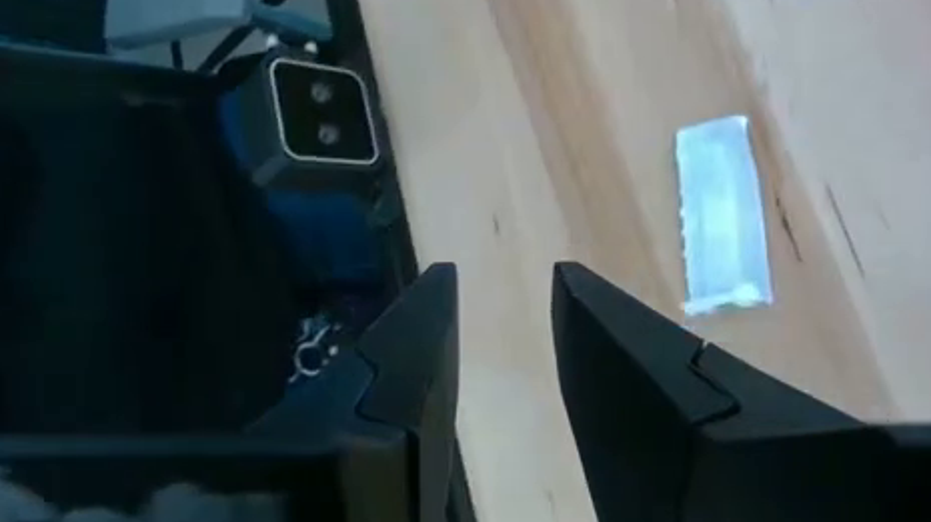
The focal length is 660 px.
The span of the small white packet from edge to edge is two centimetres.
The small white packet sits eighteen centimetres from the camera.
